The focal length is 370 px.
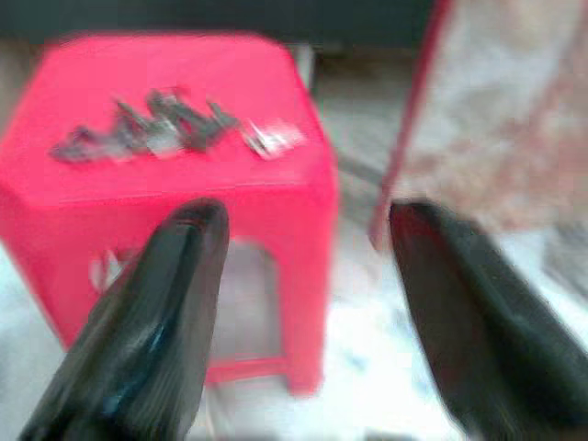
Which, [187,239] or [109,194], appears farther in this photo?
[109,194]

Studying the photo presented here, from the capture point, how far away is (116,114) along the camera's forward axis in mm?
315

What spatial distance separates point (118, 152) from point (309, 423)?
0.459m

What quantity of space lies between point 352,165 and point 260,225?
0.613 meters

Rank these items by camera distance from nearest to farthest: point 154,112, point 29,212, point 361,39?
point 29,212, point 154,112, point 361,39

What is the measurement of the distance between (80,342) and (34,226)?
23.5 centimetres

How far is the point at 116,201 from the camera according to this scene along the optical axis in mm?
252

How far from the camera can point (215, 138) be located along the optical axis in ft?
0.982

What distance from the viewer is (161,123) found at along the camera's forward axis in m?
0.298

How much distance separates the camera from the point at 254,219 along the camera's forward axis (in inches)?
10.65

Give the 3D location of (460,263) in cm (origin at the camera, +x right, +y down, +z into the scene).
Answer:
(2.9, 0.8, 6.4)

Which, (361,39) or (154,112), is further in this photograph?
(361,39)

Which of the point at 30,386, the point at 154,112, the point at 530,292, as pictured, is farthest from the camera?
the point at 30,386

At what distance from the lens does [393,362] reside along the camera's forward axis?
59.5 cm

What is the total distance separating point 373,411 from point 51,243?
48.9 cm

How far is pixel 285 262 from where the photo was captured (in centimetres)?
30.4

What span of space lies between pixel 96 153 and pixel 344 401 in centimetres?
48.5

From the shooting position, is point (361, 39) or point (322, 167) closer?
point (322, 167)

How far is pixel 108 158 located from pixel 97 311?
0.835ft

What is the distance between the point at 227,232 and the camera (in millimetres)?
102

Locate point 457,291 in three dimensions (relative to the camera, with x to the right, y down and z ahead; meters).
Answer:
(0.029, 0.013, 0.065)

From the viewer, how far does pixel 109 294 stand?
61mm

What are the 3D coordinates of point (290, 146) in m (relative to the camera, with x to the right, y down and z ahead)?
(-0.002, -0.059, 0.307)
